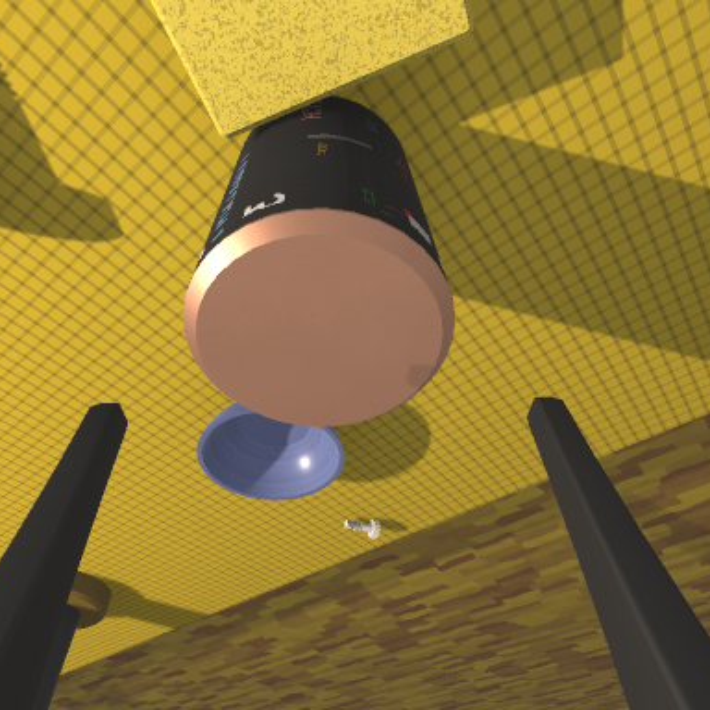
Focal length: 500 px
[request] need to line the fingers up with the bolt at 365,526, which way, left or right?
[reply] Right
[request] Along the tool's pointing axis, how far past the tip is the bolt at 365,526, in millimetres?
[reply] 124 mm
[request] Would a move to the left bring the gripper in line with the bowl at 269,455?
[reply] Yes
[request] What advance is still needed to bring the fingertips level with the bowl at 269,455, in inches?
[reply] 5.0 in
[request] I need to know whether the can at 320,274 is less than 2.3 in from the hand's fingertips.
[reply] Yes
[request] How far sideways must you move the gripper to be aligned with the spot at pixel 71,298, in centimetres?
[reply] Left 13.2 cm
